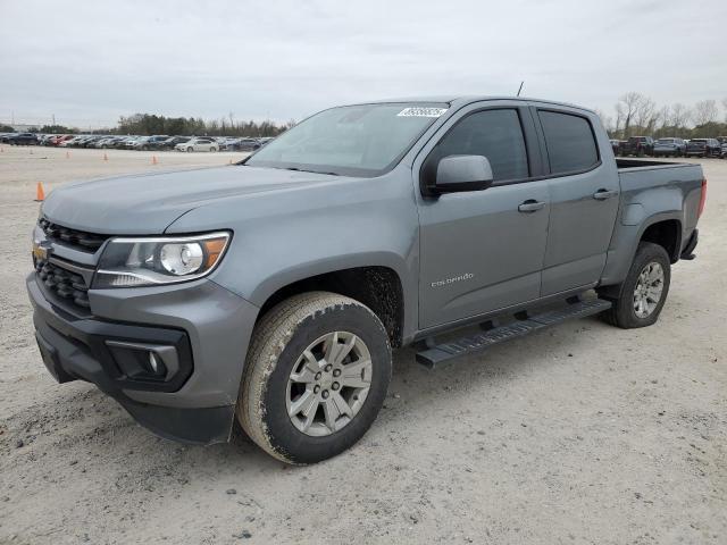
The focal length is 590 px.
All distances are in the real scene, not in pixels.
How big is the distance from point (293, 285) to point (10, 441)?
1726mm

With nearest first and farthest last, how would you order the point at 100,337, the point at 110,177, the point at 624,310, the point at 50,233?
the point at 100,337, the point at 50,233, the point at 110,177, the point at 624,310

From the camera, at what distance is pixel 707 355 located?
450 centimetres

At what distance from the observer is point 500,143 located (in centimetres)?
379

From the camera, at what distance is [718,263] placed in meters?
7.62

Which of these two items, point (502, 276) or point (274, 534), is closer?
point (274, 534)

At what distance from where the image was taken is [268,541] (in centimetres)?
240

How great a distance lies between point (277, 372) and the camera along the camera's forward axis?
8.68 ft

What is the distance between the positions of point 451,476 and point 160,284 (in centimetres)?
164

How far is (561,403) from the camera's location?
3670 millimetres

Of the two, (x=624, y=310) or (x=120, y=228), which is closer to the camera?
(x=120, y=228)

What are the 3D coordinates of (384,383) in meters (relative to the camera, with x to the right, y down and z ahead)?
(0.11, 0.58, 3.09)

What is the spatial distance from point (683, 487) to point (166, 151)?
5824 centimetres

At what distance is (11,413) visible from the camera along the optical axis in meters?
3.36

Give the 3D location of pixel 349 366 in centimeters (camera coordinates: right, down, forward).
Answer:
(-7, 47, 293)

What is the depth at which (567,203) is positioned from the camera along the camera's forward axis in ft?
13.3

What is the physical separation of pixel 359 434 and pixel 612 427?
148 centimetres

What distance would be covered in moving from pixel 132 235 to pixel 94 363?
0.59 m

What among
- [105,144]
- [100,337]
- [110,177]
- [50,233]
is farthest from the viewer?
[105,144]

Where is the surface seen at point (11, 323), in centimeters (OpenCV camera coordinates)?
(-285, 41, 477)

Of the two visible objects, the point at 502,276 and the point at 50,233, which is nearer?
the point at 50,233

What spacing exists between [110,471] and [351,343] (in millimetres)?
1319

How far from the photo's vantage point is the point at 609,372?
4.16 meters
